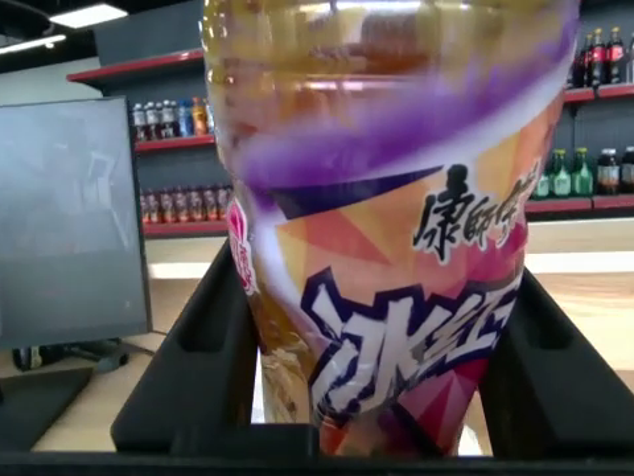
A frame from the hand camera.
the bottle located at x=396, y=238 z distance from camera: 7cm
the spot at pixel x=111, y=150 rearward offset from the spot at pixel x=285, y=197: 45cm
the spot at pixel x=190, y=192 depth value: 181cm
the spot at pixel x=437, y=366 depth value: 8cm
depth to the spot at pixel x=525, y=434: 7cm
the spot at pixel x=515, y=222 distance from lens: 7cm
